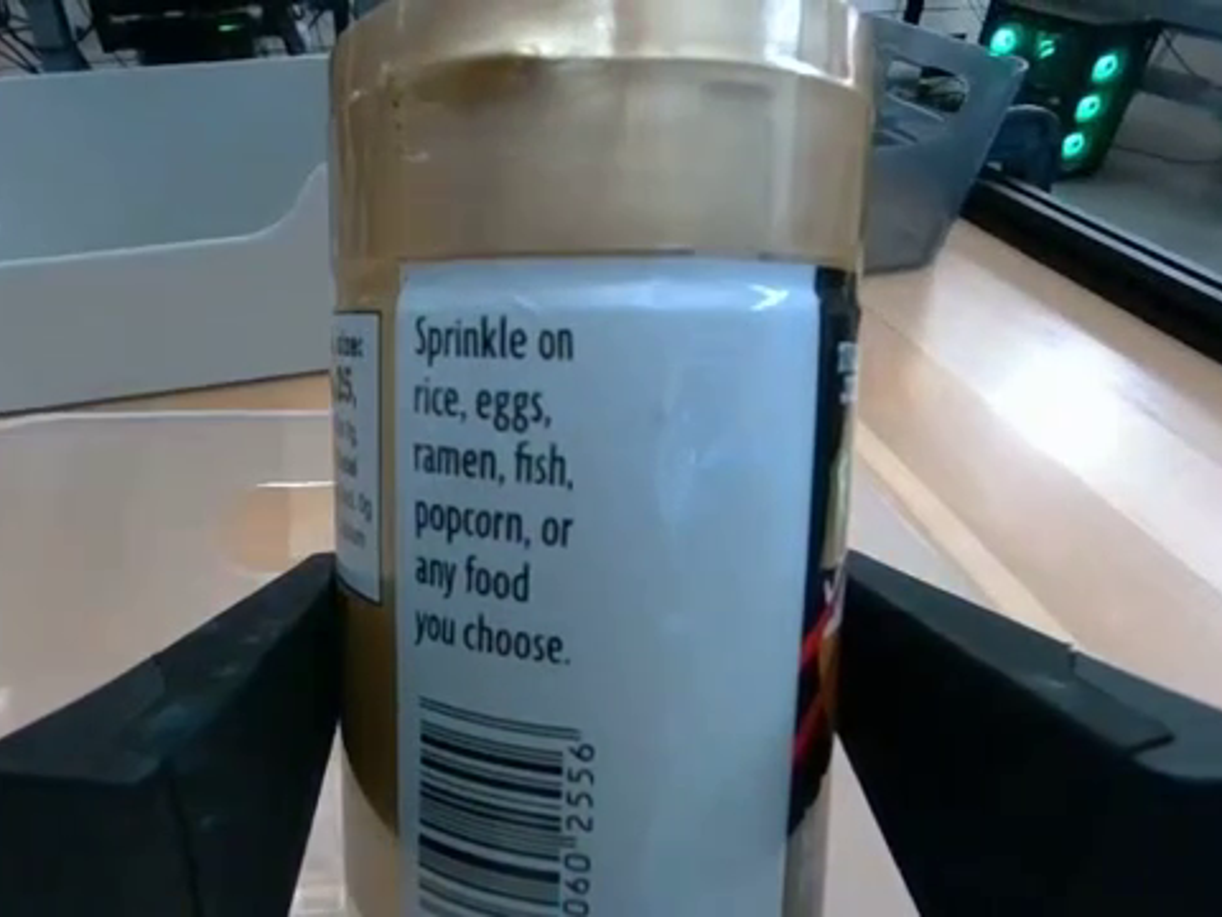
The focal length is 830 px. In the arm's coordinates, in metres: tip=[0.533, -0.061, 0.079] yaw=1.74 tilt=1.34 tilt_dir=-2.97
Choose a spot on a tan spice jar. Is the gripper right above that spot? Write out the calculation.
Tan spice jar: at (594, 459)
Going straight down, the gripper lands at: (571, 599)
Gap right in the picture ≈ -0.001 m
Gap up in the picture ≈ -0.022 m, ignoring height (the point only appears above the landing spot because of the viewpoint)
Picture right, in the arm's axes = (cos(yaw), sin(yaw)) = (cos(1.74), sin(1.74)) = (-0.168, 0.986)
Picture up, in the arm's axes = (-sin(yaw), cos(yaw)) = (-0.986, -0.168)
Move = gap right × picture right + gap up × picture up = -0.001 × (-0.168, 0.986) + (-0.022) × (-0.986, -0.168) = (0.022, 0.003) m
Target = tip + move = (0.533, -0.061) + (0.022, 0.003) = (0.555, -0.058) m
Distance to move = √(0.022² + 0.003²) = 0.022 m
Lined up (within 0.02 m)? 0.022 ≥ 0.02, so no
